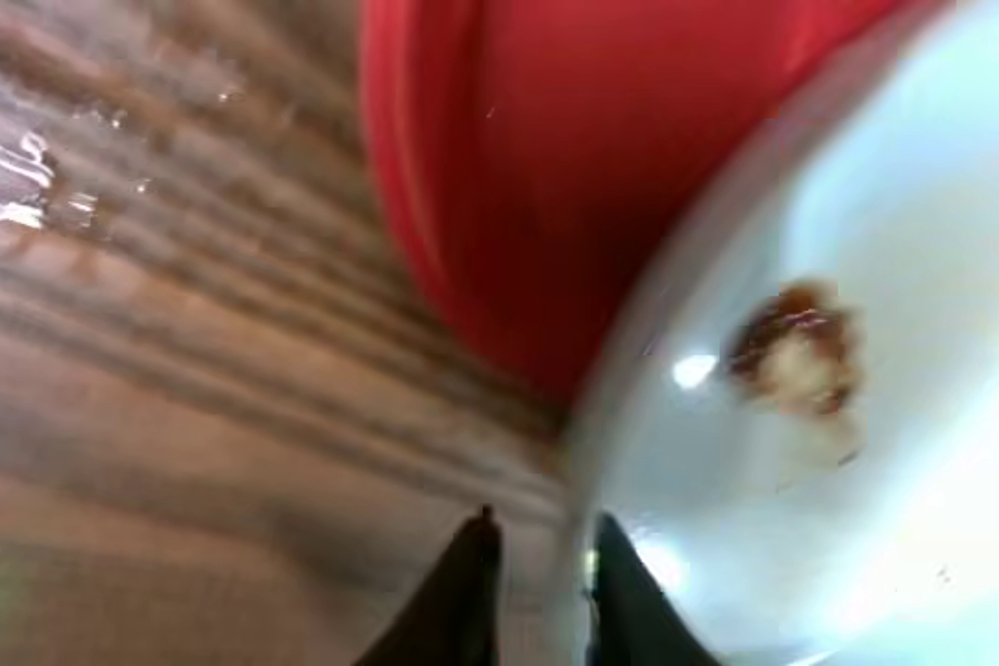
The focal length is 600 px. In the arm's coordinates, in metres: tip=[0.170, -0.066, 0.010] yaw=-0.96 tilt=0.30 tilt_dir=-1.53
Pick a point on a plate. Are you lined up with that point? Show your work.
Plate: pixel (912, 372)
Spot straight below the gripper: (506, 438)
Offset right in the picture ~ 0.085 m
Offset up in the picture ~ 0.005 m
Picture right, in the arm's axes = (cos(yaw), sin(yaw)) = (cos(-0.96), sin(-0.96)) = (0.574, -0.819)
Picture up, in the arm's axes = (-sin(yaw), cos(yaw)) = (0.819, 0.574)
Move = offset right * picture right + offset up * picture up = 0.085 * (0.574, -0.819) + 0.005 * (0.819, 0.574) = (0.053, -0.067) m
Goal = tip + move = (0.170, -0.066) + (0.053, -0.067) = (0.223, -0.133) m
Distance to move = sqrt(0.053**2 + (-0.067)**2) = 0.085 m
Lined up (within 0.02 m)? 0.085 >= 0.02, so no
